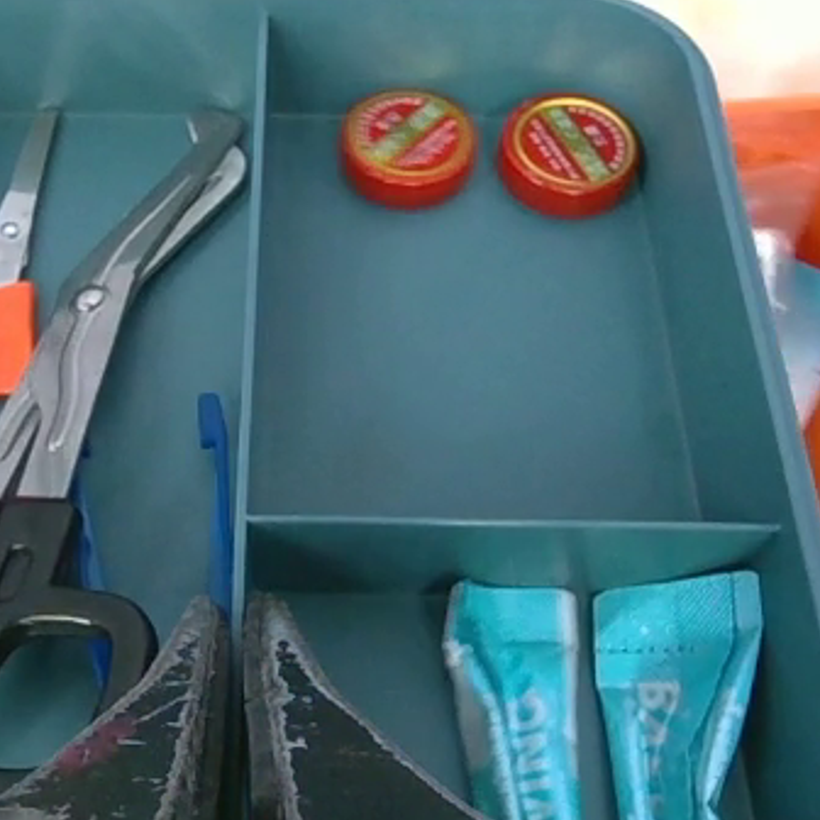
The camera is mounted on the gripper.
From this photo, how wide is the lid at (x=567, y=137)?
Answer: 26 mm.
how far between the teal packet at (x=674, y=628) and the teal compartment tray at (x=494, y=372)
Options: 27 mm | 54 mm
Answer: 54 mm
